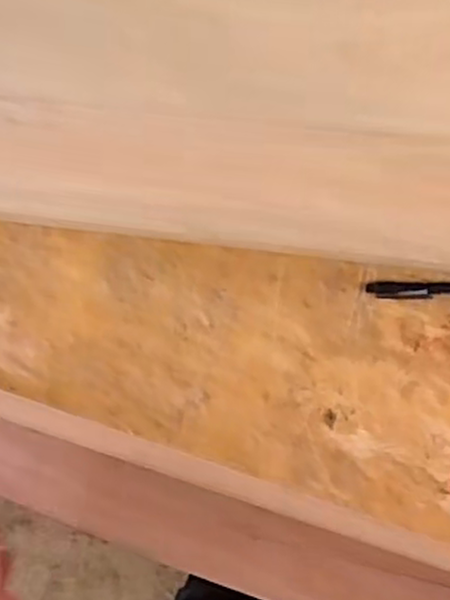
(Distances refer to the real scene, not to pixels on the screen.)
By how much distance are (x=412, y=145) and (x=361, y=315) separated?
5.03 inches

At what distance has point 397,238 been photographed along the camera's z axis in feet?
1.661

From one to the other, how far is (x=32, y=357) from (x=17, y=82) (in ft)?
0.675

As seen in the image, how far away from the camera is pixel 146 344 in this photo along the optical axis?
1.916 ft

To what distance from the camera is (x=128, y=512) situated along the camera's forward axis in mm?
565

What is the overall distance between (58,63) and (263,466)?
333 millimetres

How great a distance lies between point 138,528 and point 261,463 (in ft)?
0.345

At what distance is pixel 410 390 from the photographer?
0.546m

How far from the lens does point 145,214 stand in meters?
0.589

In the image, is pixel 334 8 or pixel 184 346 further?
pixel 184 346

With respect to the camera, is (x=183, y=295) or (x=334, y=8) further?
(x=183, y=295)

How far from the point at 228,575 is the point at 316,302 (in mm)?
213

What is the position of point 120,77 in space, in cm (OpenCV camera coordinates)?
(-7.4, -15.9, 56.8)

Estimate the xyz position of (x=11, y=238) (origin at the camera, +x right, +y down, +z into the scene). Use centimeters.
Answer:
(-16.5, -4.7, 61.1)

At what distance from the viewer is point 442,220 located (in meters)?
0.501

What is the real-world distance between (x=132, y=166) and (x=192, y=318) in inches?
4.81

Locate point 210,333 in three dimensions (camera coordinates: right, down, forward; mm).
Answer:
(-11, 26, 579)

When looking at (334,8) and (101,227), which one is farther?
(101,227)

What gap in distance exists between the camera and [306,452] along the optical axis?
21.79 inches

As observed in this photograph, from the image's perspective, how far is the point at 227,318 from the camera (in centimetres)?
57.7

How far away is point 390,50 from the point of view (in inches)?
19.43
